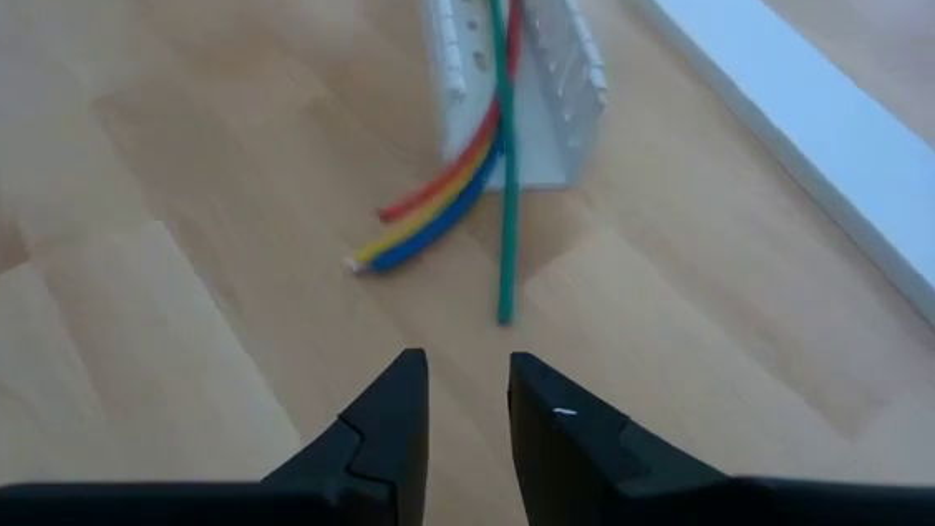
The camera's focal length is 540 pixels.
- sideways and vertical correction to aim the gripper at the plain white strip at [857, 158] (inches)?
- Centering the claw on the plain white strip at [857, 158] means moving it 6.7 inches to the right and 1.1 inches up.
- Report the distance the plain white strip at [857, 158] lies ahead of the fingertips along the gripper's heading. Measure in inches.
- Projected onto the approach axis, the distance from the fingertips to the plain white strip at [857, 158] comes to 4.9 inches.
